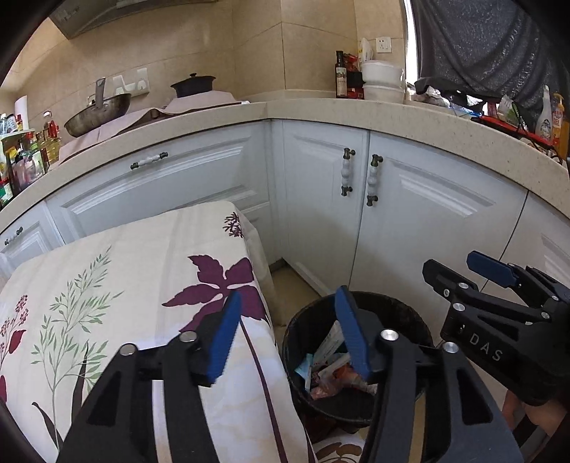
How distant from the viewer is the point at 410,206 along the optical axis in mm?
389

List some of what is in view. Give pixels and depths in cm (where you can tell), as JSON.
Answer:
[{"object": "wok", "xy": [98, 114]}, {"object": "black pot", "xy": [192, 86], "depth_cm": 64.9}, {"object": "floral cloth", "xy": [107, 303], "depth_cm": 19.3}]

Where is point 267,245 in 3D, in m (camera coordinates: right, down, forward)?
(-0.089, 0.027, 0.943)

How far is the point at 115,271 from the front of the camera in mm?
241

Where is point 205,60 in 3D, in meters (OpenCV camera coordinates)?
(-0.436, -0.949, 0.803)

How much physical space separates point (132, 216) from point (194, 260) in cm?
46.7

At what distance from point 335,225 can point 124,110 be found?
892 millimetres

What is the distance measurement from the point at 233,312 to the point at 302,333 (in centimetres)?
33.6

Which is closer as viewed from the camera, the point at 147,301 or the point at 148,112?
the point at 147,301

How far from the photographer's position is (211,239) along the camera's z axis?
0.962 feet

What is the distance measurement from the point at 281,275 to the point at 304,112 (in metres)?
0.736

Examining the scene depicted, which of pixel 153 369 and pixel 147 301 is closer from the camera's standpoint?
pixel 153 369

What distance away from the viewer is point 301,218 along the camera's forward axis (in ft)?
2.484

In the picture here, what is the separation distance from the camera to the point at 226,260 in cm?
25.5

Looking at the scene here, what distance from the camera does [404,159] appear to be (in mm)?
356

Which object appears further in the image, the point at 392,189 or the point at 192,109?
the point at 192,109

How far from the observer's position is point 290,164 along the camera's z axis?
0.684 m

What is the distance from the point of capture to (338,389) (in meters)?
0.347
